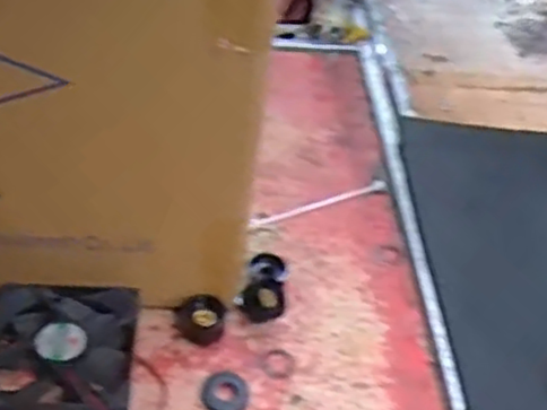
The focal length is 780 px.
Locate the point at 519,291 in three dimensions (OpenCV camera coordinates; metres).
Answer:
(0.183, 0.065, 0.591)

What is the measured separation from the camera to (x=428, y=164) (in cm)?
67.7

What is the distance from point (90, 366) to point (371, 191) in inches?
11.10

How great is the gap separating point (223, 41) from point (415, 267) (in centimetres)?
27.2

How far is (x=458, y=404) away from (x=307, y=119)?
12.16 inches

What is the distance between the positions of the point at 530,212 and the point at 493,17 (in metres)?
0.32

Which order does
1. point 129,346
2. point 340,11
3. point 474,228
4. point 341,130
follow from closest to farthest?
point 129,346 < point 474,228 < point 341,130 < point 340,11

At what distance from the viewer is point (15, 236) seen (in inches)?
19.51

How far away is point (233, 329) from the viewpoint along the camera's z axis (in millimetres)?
537

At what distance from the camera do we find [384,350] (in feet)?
1.78

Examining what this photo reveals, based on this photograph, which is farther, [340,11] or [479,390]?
[340,11]

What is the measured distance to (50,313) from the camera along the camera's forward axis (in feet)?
1.70

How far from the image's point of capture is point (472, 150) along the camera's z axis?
708 millimetres

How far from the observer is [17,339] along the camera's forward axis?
1.675ft

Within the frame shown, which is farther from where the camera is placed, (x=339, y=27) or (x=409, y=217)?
(x=339, y=27)

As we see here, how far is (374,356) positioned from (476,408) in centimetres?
7.5

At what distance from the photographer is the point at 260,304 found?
53.5 cm

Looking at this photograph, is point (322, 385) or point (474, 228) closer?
point (322, 385)

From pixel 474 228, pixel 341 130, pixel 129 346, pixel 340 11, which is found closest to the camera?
pixel 129 346

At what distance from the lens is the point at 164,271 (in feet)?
1.71

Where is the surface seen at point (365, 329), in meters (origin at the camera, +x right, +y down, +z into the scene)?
(0.065, 0.088, 0.555)

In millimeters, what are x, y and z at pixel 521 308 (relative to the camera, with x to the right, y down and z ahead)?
(181, 76, 578)

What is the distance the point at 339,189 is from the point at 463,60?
25.7cm
